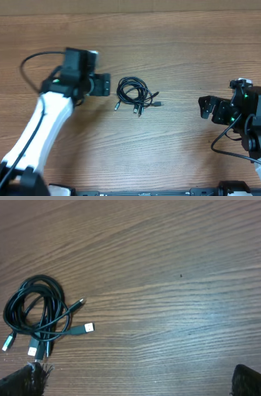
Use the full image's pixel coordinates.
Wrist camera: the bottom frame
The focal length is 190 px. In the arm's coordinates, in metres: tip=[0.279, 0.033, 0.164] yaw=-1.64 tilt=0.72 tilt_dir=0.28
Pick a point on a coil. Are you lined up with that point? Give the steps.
Coil: pixel (56, 304)
Where the gripper would land if lowered vertically: (178, 359)
Gap right in the image: about -0.210 m
Gap up in the image: about 0.090 m
Image right, in the arm's axes = (cos(yaw), sin(yaw)) = (cos(-1.64), sin(-1.64)) = (-0.069, -0.998)
Image up, in the arm's axes = (-sin(yaw), cos(yaw)) = (0.998, -0.069)
Move = gap right * image right + gap up * image up = -0.210 * (-0.069, -0.998) + 0.090 * (0.998, -0.069) = (0.104, 0.203) m
Goal = tip + move = (0.279, 0.033) + (0.104, 0.203) = (0.383, 0.236) m
Distance to move = sqrt(0.104^2 + 0.203^2) = 0.228 m
Lined up (within 0.02 m)? 0.228 >= 0.02, so no
